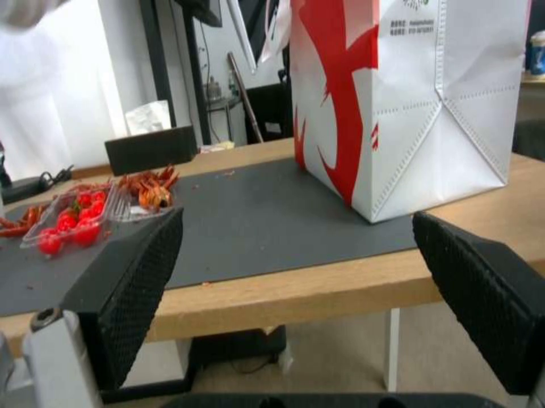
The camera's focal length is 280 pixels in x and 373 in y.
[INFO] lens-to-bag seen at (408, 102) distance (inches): 11.4
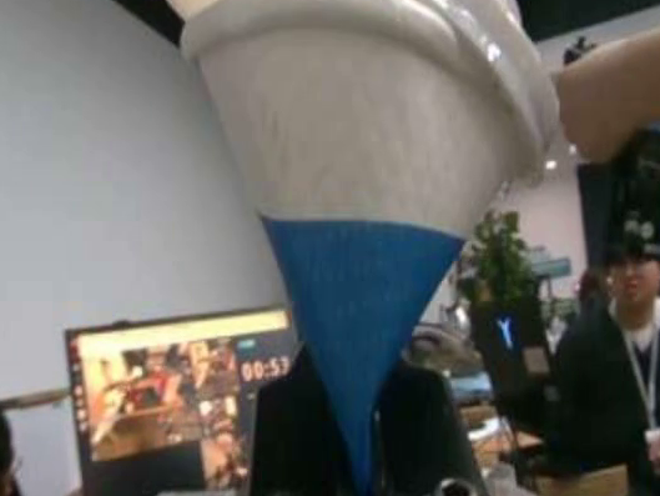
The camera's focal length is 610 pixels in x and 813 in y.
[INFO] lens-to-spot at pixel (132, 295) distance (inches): 154.1
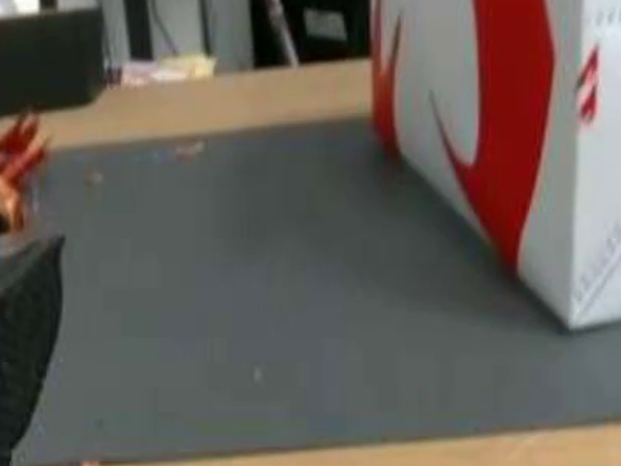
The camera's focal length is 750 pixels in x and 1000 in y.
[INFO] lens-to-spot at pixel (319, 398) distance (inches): 10.9
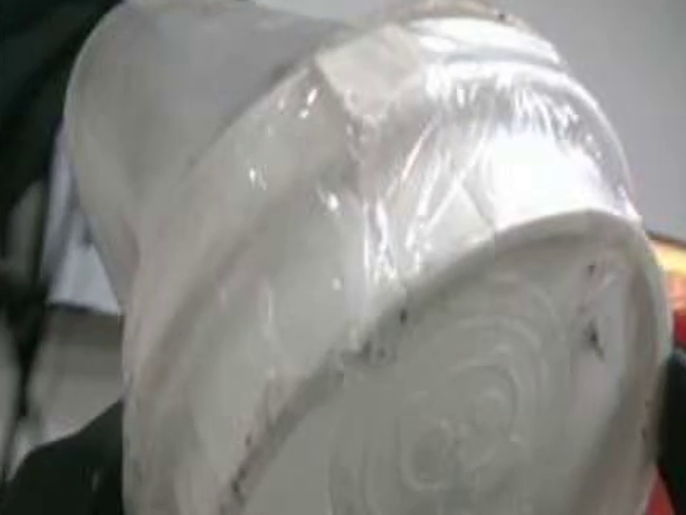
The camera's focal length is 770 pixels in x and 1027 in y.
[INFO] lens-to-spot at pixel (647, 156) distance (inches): 111.7
